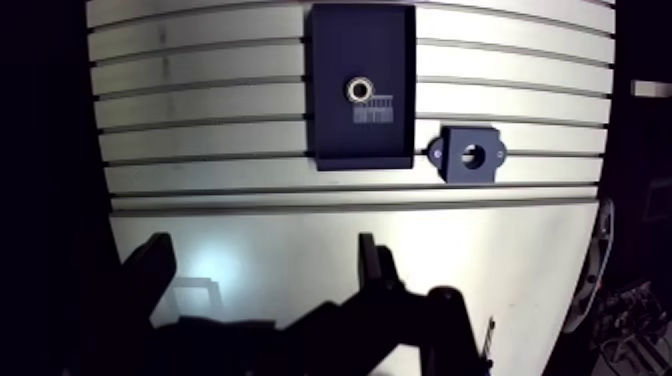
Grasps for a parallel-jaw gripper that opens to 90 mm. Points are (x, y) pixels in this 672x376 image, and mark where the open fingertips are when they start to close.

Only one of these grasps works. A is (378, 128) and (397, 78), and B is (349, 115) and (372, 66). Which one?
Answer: B

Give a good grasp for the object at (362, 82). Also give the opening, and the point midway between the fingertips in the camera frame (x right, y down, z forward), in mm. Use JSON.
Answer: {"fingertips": [[348, 110], [368, 69]], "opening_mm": 58, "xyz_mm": [33, -137, 470]}

